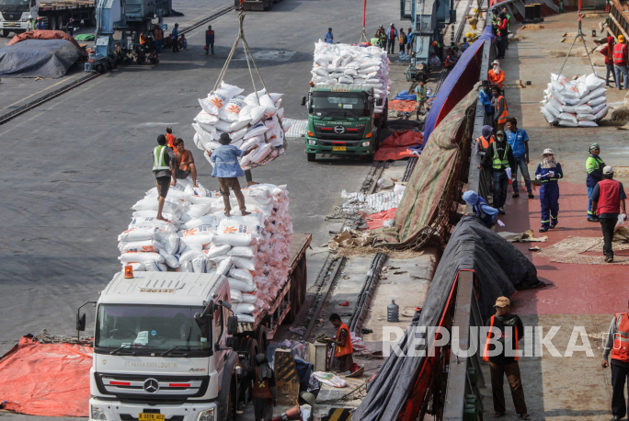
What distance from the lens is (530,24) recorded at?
44.2 meters

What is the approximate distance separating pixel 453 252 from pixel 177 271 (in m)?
4.35

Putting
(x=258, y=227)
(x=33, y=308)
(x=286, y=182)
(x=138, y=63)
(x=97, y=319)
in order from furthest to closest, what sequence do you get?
(x=138, y=63) > (x=286, y=182) > (x=33, y=308) > (x=258, y=227) > (x=97, y=319)

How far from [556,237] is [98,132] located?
2017 centimetres

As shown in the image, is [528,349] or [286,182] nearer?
[528,349]

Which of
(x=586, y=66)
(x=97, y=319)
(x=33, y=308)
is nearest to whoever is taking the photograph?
(x=97, y=319)

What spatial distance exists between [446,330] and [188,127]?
75.0 ft

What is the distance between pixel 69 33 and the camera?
5109 cm

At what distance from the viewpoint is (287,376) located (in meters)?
14.2

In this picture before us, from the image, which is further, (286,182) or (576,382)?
(286,182)

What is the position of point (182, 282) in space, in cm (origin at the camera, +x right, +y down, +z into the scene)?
(-182, 100, 1288)

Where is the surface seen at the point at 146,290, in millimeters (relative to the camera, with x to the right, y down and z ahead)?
(-2242, 1063, 12501)

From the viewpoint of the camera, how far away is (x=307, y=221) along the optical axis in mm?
23505

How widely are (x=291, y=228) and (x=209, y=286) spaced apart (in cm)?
447

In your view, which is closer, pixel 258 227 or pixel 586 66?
pixel 258 227

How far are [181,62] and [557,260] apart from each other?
109 ft

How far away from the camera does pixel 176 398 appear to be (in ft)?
40.0

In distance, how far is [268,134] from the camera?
65.7ft

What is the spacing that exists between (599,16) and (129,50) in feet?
73.7

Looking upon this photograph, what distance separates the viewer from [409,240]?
20632 mm

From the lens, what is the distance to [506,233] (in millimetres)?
16548

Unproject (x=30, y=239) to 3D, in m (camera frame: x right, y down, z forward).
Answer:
(-6.57, 0.67, 21.71)

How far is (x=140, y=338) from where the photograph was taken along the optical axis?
12.2 meters
